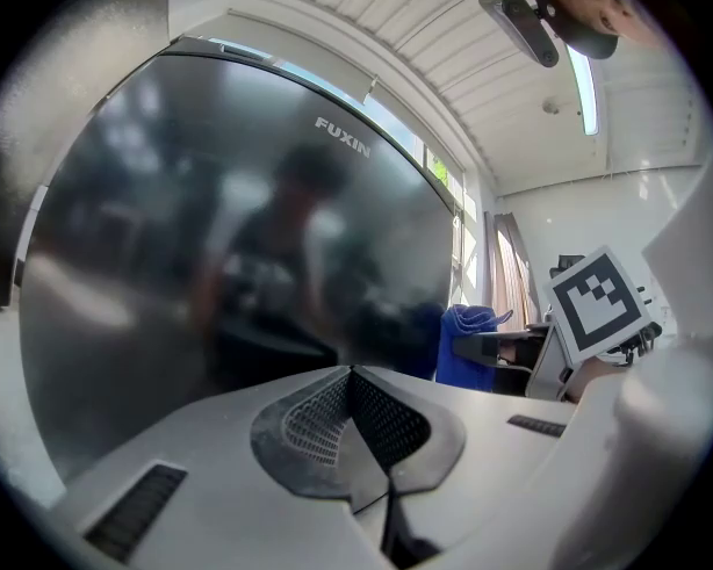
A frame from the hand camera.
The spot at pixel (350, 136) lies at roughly 12.4cm from the camera.
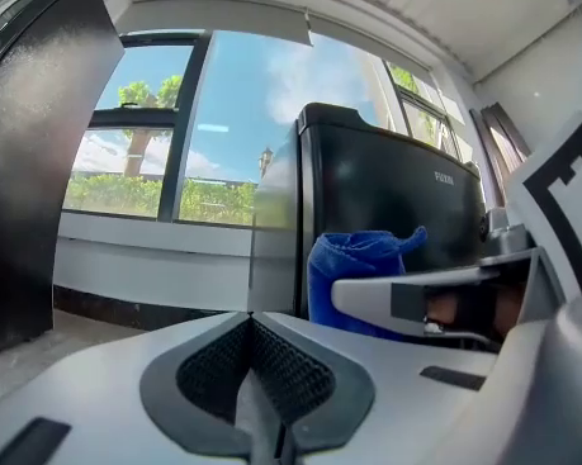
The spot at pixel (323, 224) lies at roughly 18.7cm from the camera.
